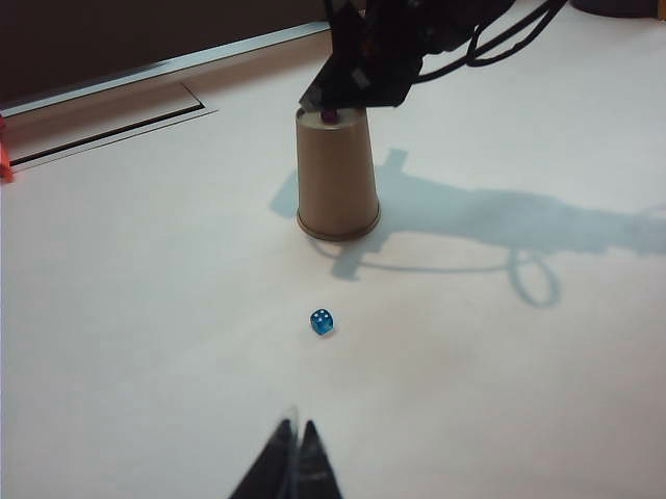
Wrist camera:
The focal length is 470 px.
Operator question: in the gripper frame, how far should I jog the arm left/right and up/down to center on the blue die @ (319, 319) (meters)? Shift 0.007 meters to the left and 0.111 meters down.
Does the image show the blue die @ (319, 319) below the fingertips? No.
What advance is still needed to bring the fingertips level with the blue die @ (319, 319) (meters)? About 0.185 meters along the axis.
